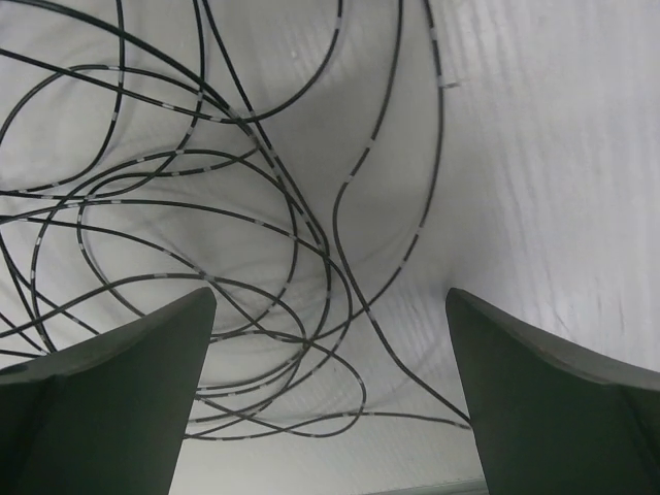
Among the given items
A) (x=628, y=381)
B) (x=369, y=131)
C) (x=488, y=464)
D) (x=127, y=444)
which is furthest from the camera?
(x=369, y=131)

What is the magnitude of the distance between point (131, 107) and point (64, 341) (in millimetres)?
122

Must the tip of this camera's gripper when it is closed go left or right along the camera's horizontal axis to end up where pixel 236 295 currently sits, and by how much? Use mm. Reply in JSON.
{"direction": "left", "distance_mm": 38}

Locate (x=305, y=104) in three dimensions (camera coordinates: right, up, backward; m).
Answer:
(-0.008, 0.046, -0.129)

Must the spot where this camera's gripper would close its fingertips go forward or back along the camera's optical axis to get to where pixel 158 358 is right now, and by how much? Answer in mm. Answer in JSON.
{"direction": "back", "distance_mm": 47}

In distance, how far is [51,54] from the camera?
0.434 feet

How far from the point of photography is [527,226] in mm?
137

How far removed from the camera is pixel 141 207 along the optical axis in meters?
0.152

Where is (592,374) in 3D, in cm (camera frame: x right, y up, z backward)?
(4.7, -2.3, -7.0)

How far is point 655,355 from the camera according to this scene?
152mm

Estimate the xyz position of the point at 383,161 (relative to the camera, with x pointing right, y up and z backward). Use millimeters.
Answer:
(17, 29, -134)

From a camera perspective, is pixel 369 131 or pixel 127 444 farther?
pixel 369 131

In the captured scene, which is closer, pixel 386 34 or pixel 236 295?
pixel 386 34

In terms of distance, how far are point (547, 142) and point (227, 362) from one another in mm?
154

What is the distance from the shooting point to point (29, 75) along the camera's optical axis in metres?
0.136

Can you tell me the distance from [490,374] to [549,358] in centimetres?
2.9

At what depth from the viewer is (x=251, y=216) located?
5.82 inches

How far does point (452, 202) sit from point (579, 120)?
0.146 feet

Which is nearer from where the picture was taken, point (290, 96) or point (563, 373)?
point (563, 373)

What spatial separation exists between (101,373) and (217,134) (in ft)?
0.285

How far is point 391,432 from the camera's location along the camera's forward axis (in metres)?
0.188

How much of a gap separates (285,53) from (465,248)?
89mm

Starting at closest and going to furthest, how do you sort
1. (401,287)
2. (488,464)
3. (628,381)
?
(628,381), (488,464), (401,287)

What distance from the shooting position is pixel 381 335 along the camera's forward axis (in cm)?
16.4

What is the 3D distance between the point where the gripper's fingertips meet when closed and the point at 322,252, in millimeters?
16

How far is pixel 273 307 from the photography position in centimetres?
16.4

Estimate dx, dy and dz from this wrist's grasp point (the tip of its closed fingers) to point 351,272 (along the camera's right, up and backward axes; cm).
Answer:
(0.9, 0.8, -0.3)
